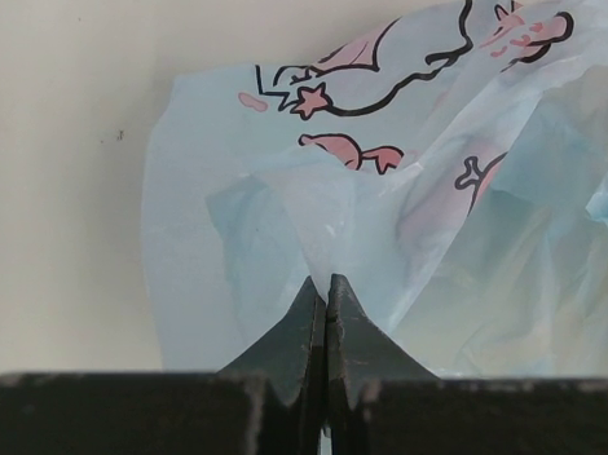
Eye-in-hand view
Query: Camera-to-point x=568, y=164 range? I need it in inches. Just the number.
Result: 13.7
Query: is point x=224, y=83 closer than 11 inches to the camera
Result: no
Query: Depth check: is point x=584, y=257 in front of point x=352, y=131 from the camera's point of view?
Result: no
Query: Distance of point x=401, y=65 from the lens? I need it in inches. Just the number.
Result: 13.1
